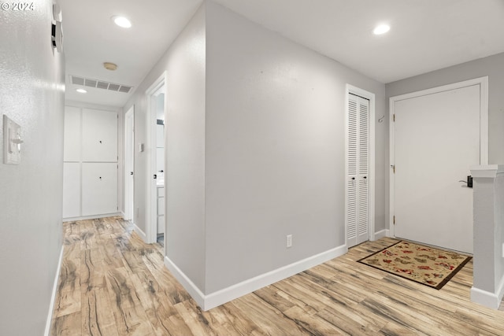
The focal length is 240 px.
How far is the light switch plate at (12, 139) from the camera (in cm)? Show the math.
Endpoints: (7, 116), (7, 164)
Physical size ≈ 14.8 cm
Size in the image = 164 − 116 = 48 px
Distance = focal length × physical size ÷ size in the image = 240 × 14.8 ÷ 48 = 74.0 cm
